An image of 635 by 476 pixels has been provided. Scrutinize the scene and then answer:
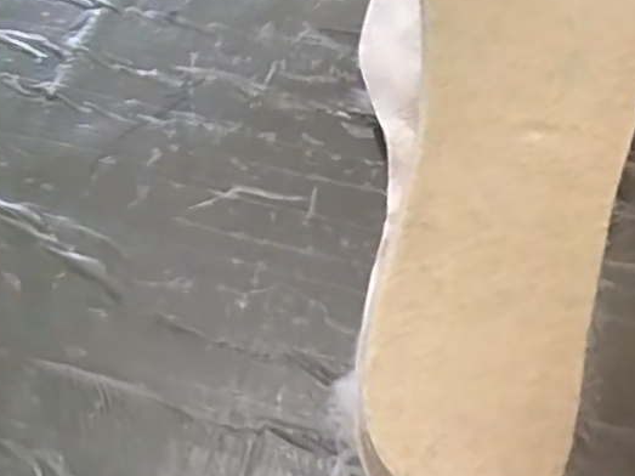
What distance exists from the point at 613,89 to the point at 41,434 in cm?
23.7

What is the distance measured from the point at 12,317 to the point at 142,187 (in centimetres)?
7.5

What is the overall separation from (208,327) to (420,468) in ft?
0.330

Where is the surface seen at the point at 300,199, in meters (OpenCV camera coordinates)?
(-0.007, -0.016, 0.316)

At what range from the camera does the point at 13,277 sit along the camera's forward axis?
29.2 cm

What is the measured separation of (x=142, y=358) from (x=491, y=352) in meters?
0.126

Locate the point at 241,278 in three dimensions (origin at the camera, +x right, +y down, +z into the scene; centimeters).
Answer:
(-3.0, 1.6, 29.7)

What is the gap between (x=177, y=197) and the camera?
1.026 ft

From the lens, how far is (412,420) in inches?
8.96

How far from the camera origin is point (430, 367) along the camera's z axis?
0.235 metres

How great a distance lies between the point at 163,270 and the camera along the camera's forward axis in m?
0.296

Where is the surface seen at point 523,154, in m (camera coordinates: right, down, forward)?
(0.070, -0.028, 0.260)

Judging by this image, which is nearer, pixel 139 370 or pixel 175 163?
pixel 139 370

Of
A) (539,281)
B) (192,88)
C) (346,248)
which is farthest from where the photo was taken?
(192,88)

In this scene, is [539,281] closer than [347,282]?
Yes

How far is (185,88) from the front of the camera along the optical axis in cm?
34.5

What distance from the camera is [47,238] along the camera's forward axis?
301 millimetres

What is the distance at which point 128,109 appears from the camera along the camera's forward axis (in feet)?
1.104

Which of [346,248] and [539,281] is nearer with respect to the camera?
[539,281]

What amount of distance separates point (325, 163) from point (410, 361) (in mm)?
119

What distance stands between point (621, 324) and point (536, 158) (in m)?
0.075

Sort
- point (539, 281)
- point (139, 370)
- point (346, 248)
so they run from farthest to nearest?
point (346, 248), point (139, 370), point (539, 281)

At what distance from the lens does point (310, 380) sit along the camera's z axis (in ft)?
0.906
